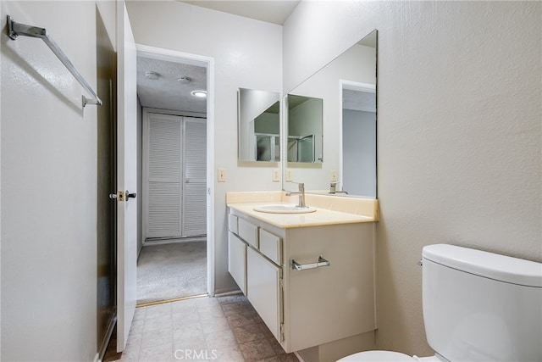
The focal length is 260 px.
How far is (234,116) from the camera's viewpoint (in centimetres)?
225

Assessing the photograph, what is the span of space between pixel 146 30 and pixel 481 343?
8.49 ft

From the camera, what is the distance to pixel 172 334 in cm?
167

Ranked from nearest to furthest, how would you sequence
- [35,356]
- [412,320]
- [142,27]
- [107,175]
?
[35,356] → [412,320] → [107,175] → [142,27]

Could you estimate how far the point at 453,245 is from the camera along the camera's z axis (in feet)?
3.16

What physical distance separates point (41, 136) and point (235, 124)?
5.10 ft

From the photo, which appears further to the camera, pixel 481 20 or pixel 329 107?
pixel 329 107

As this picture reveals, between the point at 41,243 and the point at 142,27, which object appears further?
the point at 142,27

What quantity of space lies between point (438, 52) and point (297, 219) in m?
0.93

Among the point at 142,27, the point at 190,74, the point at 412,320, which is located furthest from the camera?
the point at 190,74

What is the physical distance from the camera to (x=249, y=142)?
2293 millimetres

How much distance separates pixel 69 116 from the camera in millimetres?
1011

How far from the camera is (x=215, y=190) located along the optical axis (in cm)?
218

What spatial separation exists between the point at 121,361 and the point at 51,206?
1.07 metres

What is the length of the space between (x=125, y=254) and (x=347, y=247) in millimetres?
1260

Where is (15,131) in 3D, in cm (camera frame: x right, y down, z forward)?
(-64, -12, 66)

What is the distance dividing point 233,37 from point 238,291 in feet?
7.22

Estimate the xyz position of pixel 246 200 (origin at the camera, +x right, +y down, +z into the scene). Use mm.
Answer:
(-208, 168, 2248)

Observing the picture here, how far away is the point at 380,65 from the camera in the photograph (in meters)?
1.32

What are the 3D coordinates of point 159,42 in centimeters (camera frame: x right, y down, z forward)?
(-87, -108, 205)

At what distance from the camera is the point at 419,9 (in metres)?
1.09

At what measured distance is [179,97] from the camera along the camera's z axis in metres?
3.57

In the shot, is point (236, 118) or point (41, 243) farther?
point (236, 118)
